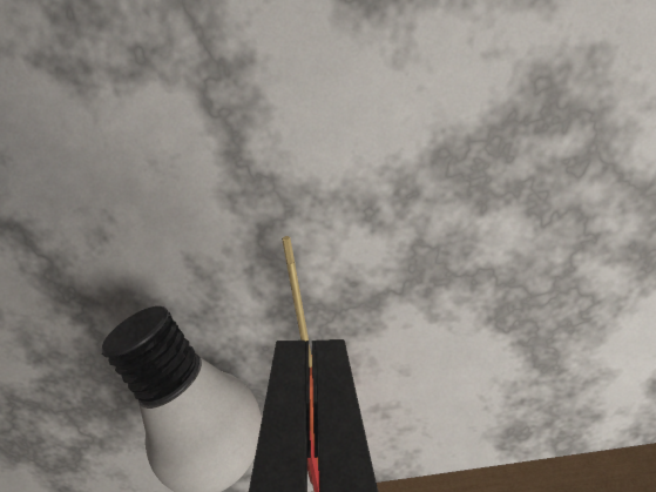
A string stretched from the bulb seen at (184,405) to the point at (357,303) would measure 75 mm.
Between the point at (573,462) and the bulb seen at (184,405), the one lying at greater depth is the point at (573,462).
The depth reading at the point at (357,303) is 167 mm.
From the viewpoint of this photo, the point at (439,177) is 144 mm away.
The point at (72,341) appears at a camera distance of 172 mm.
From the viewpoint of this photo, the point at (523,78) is 130 mm away.
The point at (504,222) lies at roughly 152 mm from the camera.
